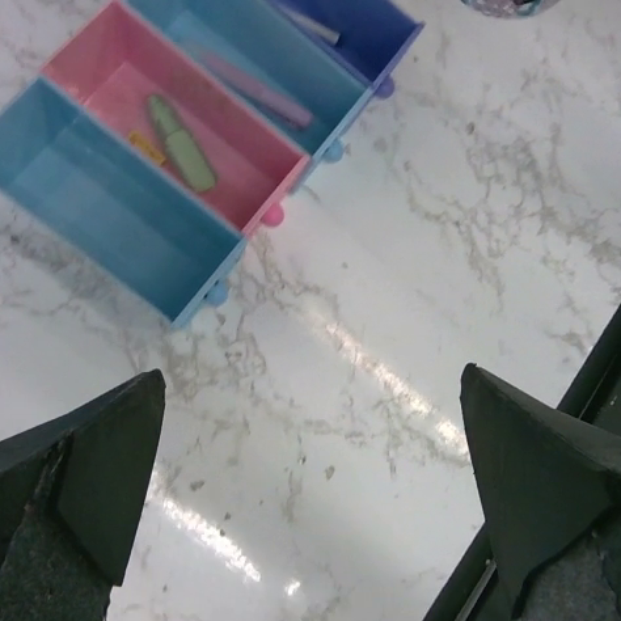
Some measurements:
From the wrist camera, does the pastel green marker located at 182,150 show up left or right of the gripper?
left
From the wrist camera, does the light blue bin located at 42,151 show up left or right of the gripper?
left
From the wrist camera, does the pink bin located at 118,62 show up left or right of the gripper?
left
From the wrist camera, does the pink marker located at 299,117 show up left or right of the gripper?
left
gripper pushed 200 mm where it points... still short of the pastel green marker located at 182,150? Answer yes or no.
yes
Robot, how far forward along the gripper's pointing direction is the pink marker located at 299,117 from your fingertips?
around 0.306 m
